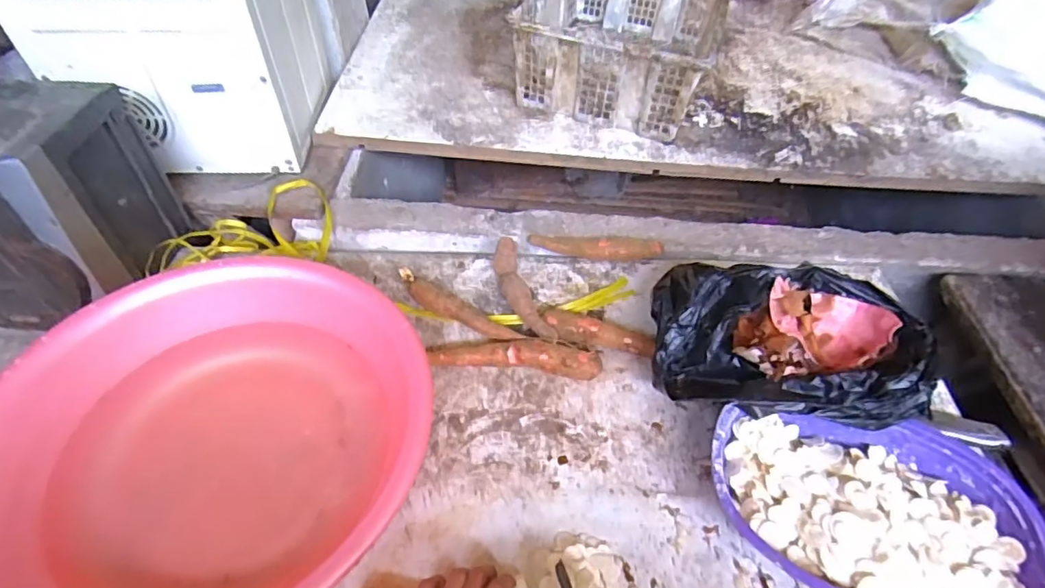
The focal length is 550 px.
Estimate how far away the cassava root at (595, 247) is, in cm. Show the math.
Edges: (531, 244), (664, 247)
Real size ≈ 20.1 cm
Apparent size = √((664 - 531)² + (247 - 244)²) = 133 px
Depth = focal length · real size / apparent size = 550 · 20.1 / 133 = 83.1 cm
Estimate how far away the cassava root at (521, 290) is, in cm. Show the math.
Edges: (500, 237), (548, 340)
Real size ≈ 15.7 cm
Apparent size = √((548 - 500)² + (340 - 237)²) = 114 px
Depth = focal length · real size / apparent size = 550 · 15.7 / 114 = 75.7 cm
